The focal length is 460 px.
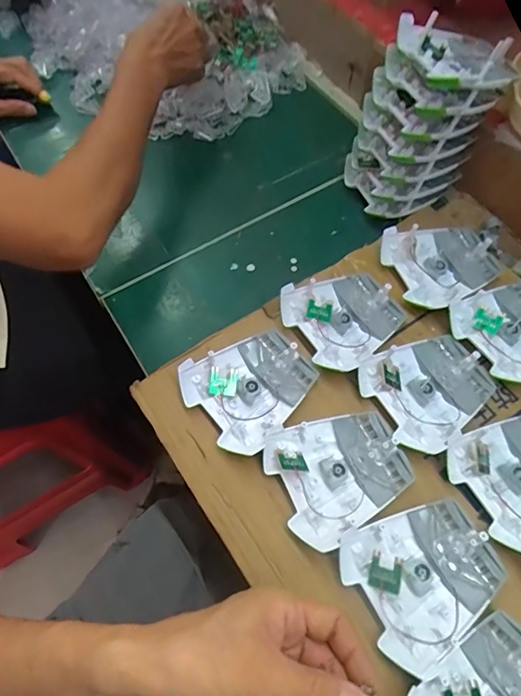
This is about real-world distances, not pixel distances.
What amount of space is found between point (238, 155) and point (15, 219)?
1.071 feet

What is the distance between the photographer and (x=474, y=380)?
1.383 feet

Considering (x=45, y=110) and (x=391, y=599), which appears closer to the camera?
(x=391, y=599)

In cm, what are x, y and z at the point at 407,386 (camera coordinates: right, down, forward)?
(13.4, 3.5, 42.7)

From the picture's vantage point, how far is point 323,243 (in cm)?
51.6

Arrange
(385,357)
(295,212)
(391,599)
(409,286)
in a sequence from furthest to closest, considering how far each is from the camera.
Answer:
(295,212) > (409,286) > (385,357) > (391,599)

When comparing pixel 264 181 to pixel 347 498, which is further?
pixel 264 181

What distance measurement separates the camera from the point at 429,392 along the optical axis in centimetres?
41.9

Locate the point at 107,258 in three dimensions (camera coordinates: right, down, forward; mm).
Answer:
(-168, -99, 509)

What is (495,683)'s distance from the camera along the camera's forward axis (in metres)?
0.325

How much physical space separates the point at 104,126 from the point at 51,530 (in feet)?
2.995

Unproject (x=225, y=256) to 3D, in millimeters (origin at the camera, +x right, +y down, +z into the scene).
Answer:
(-38, -100, 508)

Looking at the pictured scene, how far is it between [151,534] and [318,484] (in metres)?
0.233

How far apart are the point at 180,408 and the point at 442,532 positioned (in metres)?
0.236

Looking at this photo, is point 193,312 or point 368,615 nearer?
point 368,615

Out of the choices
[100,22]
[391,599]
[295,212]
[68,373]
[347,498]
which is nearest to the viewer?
[391,599]

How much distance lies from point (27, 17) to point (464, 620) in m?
0.915

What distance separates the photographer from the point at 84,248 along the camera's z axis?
39.9cm

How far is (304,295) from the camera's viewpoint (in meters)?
0.453

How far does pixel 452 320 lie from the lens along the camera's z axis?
44.5cm

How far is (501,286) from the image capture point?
0.470 meters

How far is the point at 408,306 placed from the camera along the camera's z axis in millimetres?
466

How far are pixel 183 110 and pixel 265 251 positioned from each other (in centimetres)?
24.7
